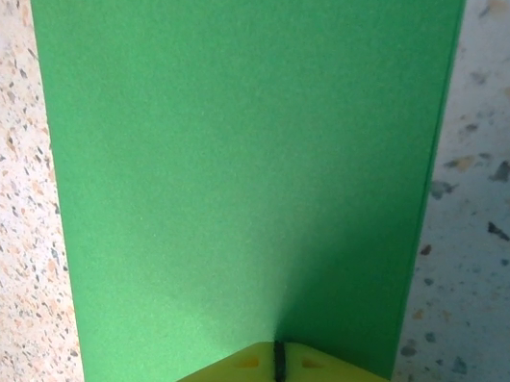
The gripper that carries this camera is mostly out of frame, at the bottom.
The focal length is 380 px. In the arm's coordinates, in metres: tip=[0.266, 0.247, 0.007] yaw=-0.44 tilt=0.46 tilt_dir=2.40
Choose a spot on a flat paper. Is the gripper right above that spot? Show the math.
Flat paper: pixel (238, 164)
Spot straight below the gripper: (284, 362)
Gap right in the image ≈ -0.010 m
Gap up in the image ≈ 0.049 m
Image right, in the arm's axes = (cos(yaw), sin(yaw)) = (cos(-0.44), sin(-0.44)) = (0.905, -0.426)
Image up, in the arm's axes = (-sin(yaw), cos(yaw)) = (0.426, 0.905)
Move = gap right × image right + gap up × image up = -0.010 × (0.905, -0.426) + 0.049 × (0.426, 0.905) = (0.012, 0.049) m
Target = tip + move = (0.266, 0.247) + (0.012, 0.049) = (0.278, 0.296) m
Length of the move = √(0.012² + 0.049²) = 0.050 m
Lined up (within 0.02 m)? 0.050 ≥ 0.02, so no
